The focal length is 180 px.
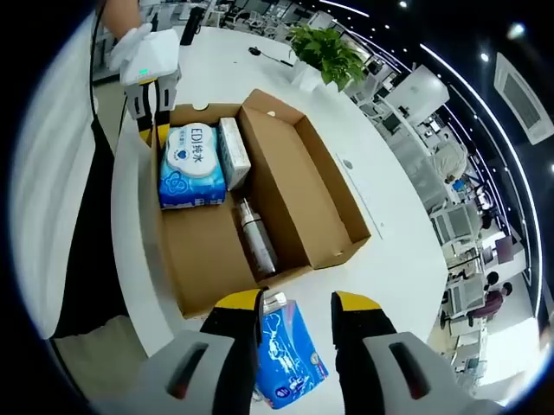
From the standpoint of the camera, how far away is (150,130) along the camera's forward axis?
0.191 m

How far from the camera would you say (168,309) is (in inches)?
6.90

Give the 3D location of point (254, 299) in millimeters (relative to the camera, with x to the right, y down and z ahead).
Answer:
(-20, 50, 93)

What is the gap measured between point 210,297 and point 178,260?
67 millimetres

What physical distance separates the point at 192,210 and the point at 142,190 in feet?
0.323

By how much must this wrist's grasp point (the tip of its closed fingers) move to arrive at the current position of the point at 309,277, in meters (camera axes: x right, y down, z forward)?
(0.023, 0.060, 0.176)

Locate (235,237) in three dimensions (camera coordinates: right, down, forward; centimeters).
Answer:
(-8.4, 4.0, 26.8)

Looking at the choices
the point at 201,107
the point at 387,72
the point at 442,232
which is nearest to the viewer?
the point at 201,107

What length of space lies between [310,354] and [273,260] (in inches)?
5.57

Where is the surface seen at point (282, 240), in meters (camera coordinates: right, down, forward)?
(-0.010, 0.039, 0.243)

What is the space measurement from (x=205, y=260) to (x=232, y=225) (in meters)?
0.071

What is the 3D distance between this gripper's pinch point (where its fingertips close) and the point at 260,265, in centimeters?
13.0

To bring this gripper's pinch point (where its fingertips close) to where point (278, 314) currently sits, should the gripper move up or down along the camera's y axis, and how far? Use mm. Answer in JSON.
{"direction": "down", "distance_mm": 64}

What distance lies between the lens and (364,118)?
3.187ft

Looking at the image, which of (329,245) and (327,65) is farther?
(327,65)

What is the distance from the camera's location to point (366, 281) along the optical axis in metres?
0.367

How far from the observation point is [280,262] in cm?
25.0

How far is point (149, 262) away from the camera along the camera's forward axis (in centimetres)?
18.9

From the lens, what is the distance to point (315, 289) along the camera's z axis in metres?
0.298

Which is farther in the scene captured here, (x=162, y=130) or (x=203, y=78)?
(x=203, y=78)

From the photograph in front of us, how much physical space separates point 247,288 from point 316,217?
5.77 inches

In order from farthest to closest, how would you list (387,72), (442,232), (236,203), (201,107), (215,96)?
(387,72)
(442,232)
(215,96)
(201,107)
(236,203)

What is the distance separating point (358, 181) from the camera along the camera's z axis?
0.533 metres

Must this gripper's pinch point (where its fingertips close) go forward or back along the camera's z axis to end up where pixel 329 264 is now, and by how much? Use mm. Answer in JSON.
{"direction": "forward", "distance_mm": 79}

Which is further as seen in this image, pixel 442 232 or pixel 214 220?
pixel 442 232

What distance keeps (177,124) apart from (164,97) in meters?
0.070

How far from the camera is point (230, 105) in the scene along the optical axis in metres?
0.269
